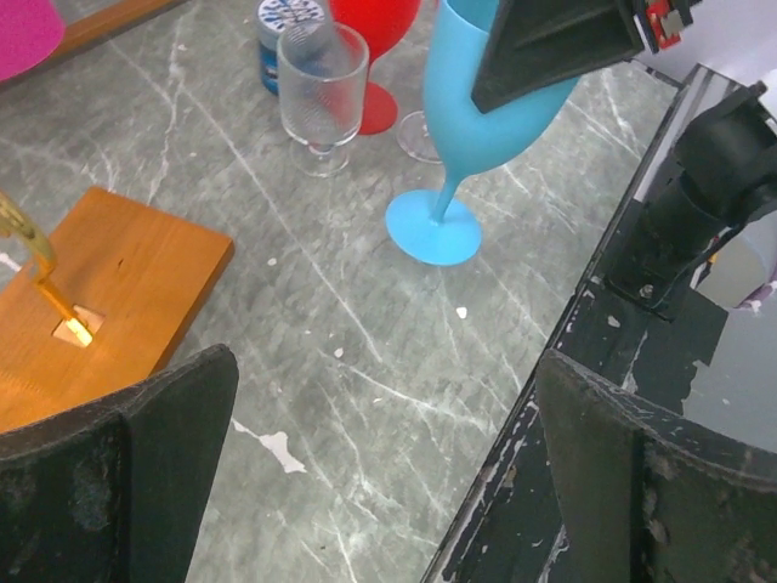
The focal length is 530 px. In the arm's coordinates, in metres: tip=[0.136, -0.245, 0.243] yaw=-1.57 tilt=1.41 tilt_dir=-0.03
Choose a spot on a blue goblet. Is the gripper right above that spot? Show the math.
Blue goblet: at (477, 139)
Spot straight below the gripper: (334, 491)
Offset right in the picture ≈ 0.056 m
Offset up in the picture ≈ 0.158 m
Picture right, in the arm's axes = (cos(yaw), sin(yaw)) = (cos(-1.57), sin(-1.57)) = (0.001, -1.000)
Picture up, in the arm's axes = (-sin(yaw), cos(yaw)) = (1.000, 0.001)
Move = offset right * picture right + offset up * picture up = 0.056 * (0.001, -1.000) + 0.158 * (1.000, 0.001) = (0.158, -0.056) m
Target = tip + move = (0.136, -0.245) + (0.158, -0.056) = (0.294, -0.301) m
Length of the move = sqrt(0.158^2 + (-0.056)^2) = 0.168 m
Lined up (within 0.02 m)? 0.168 >= 0.02, so no
